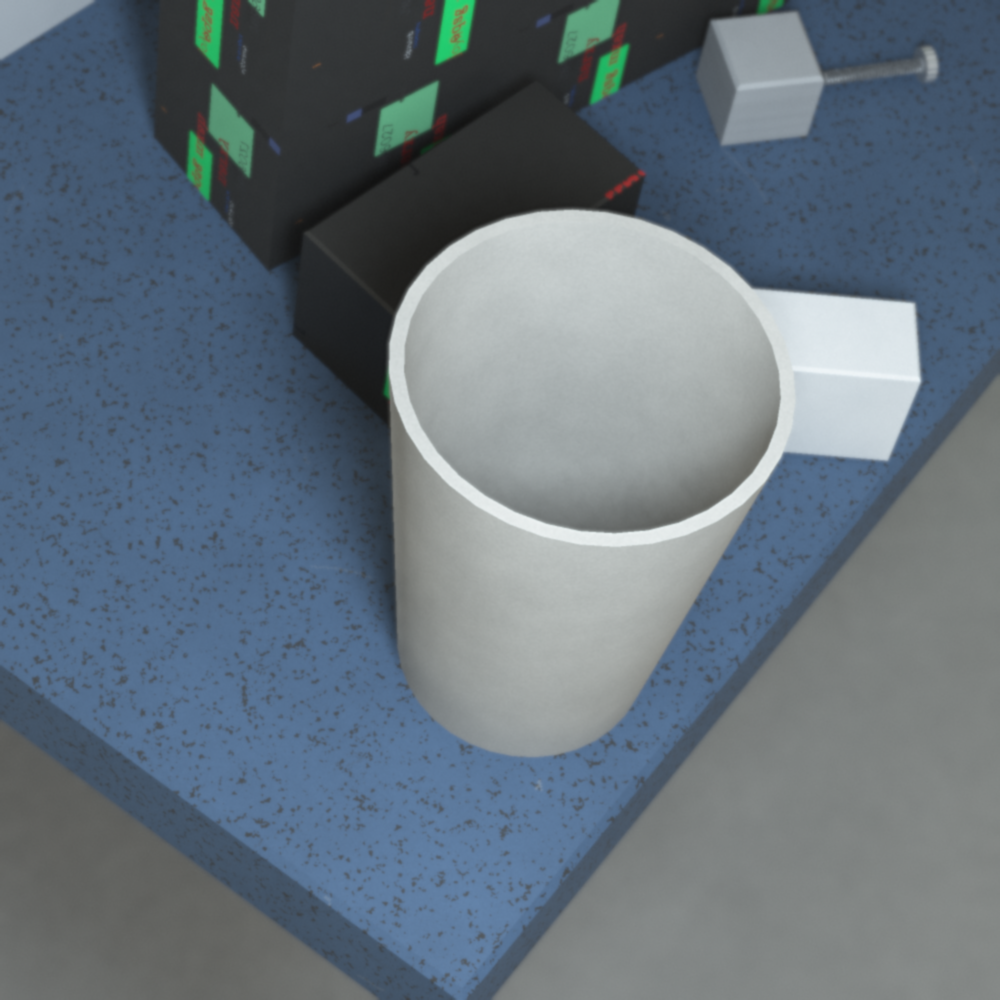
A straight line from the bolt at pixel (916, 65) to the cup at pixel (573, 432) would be 0.185 metres long.
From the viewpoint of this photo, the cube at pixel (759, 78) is 0.768 metres away.
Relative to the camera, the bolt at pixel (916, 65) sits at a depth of 0.801 metres.
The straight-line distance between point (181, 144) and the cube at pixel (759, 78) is 0.147 metres.
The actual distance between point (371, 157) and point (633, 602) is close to 0.172 metres.
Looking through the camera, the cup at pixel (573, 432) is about 0.676 metres away.
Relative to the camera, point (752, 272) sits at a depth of 0.764 metres.
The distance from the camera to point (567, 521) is 0.698 metres.
